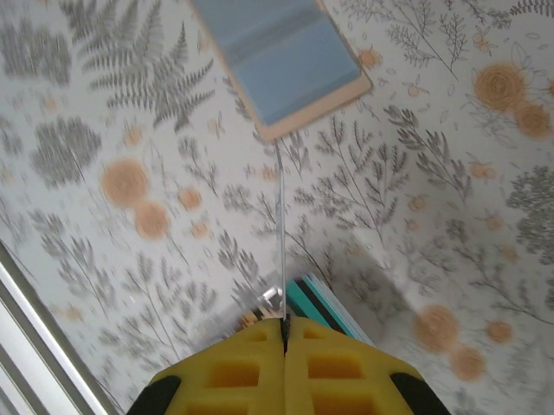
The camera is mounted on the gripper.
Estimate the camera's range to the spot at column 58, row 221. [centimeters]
28.6
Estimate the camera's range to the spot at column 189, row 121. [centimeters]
29.2
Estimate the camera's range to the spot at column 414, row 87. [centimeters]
29.7
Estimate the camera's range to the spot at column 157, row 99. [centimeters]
29.3
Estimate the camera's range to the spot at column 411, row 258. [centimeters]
28.8
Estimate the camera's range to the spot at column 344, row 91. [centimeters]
29.0
